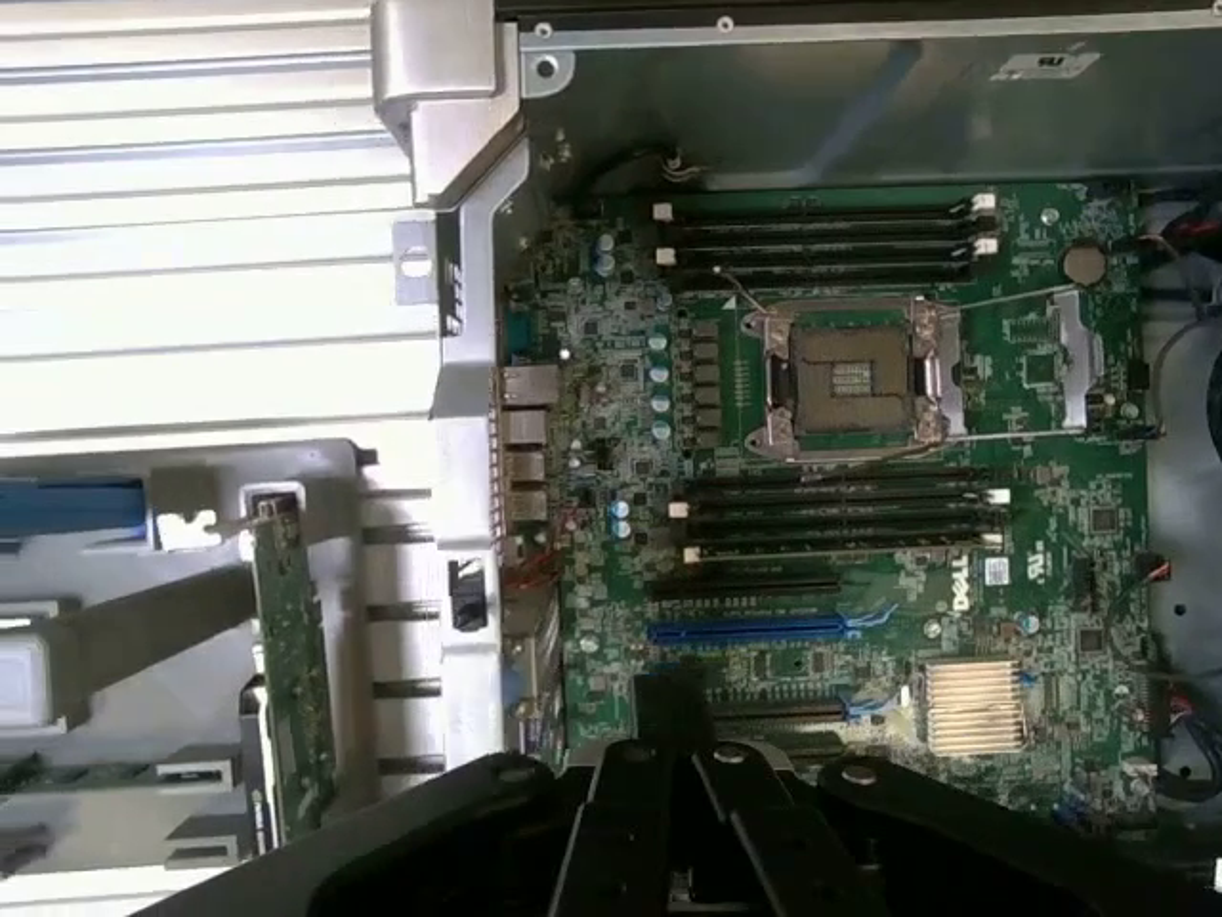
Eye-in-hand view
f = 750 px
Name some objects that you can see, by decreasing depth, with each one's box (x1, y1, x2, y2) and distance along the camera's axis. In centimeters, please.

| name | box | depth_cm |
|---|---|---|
| black RAM slot | [710, 697, 848, 726] | 35.5 |
| green circuit board | [502, 183, 1155, 818] | 35.4 |
| black RAM slot | [684, 506, 997, 543] | 35.4 |
| green computer motherboard | [502, 183, 1155, 818] | 35.3 |
| blue plastic part | [647, 613, 850, 646] | 35.3 |
| black RAM slot | [682, 514, 997, 548] | 35.3 |
| black RAM slot | [689, 485, 981, 518] | 35.3 |
| black RAM slot | [685, 464, 997, 495] | 35.2 |
| black RAM slot | [668, 262, 974, 294] | 35.2 |
| silver heat sink | [926, 659, 1025, 757] | 35.2 |
| black RAM slot | [647, 575, 840, 602] | 35.1 |
| black RAM slot | [661, 222, 995, 250] | 35.1 |
| black RAM slot | [674, 241, 974, 277] | 35.1 |
| blue plastic part | [504, 311, 535, 359] | 35.0 |
| black RAM slot | [699, 529, 985, 564] | 34.9 |
| black RAM slot | [666, 199, 974, 233] | 34.4 |
| green circuit board | [250, 493, 336, 844] | 32.0 |
| blue plastic part | [0, 478, 147, 541] | 27.0 |

